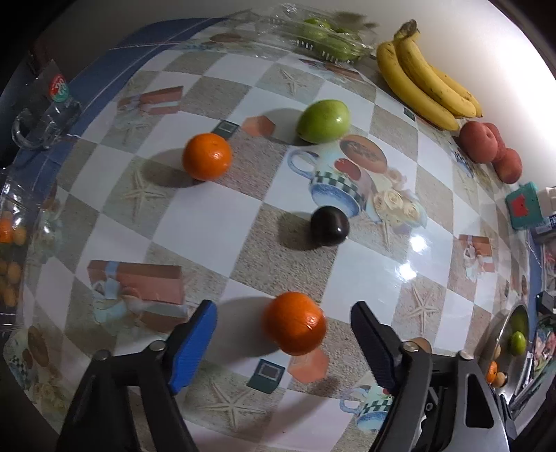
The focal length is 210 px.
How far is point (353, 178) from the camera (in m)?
0.177
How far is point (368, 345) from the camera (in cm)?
8.6
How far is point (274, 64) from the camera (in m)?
0.198
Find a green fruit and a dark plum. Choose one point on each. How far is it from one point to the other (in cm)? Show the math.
Green fruit: at (323, 121), depth: about 14.9 cm
Dark plum: at (329, 226), depth: about 14.1 cm
Difference in the image plane: about 8.8 cm
Depth difference = 14.9 - 14.1 = 0.8 cm
Distance = sqrt(difference in the image plane^2 + depth difference^2) = sqrt(8.8^2 + 0.8^2) = 8.8 cm
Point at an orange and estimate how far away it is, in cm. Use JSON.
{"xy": [294, 328], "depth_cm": 10.8}
